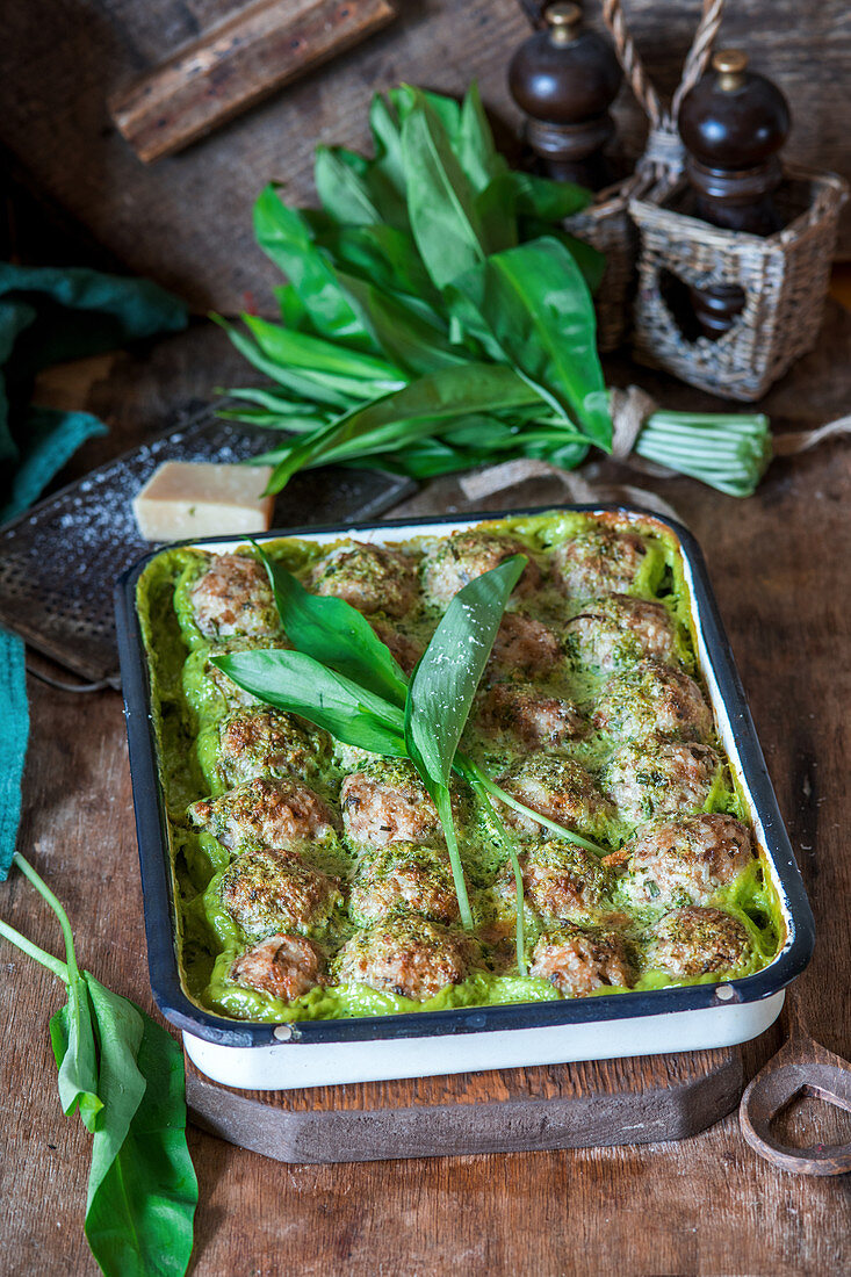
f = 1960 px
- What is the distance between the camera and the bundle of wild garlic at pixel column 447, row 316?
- It's roughly 88.7 centimetres from the lens.
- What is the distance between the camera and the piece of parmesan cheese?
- It's roughly 83.6 centimetres from the lens.
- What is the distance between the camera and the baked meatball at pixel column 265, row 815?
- It's roughly 64.9 centimetres from the lens.
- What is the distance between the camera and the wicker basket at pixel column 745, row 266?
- It's roughly 85.8 centimetres from the lens.
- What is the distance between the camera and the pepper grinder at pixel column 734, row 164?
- It's roughly 84.8 centimetres from the lens.
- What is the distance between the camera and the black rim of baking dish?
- It's roughly 59.2 centimetres from the lens.
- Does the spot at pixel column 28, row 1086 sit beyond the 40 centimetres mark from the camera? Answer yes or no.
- yes
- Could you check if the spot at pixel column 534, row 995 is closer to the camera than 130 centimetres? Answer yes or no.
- yes
